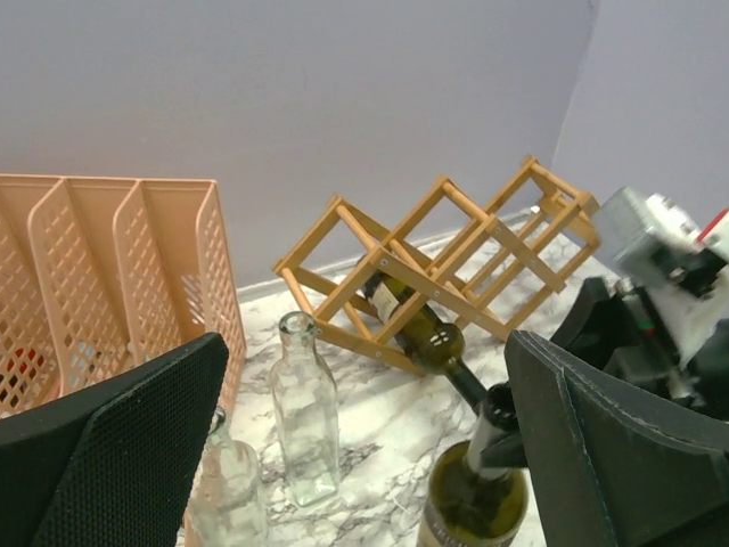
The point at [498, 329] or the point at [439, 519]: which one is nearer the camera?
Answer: point at [439, 519]
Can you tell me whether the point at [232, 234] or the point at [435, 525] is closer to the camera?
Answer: point at [435, 525]
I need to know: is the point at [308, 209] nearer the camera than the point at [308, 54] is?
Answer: nope
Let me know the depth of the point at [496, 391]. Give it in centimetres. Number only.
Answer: 30.5
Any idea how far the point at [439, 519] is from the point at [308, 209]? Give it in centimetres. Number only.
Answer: 55.1
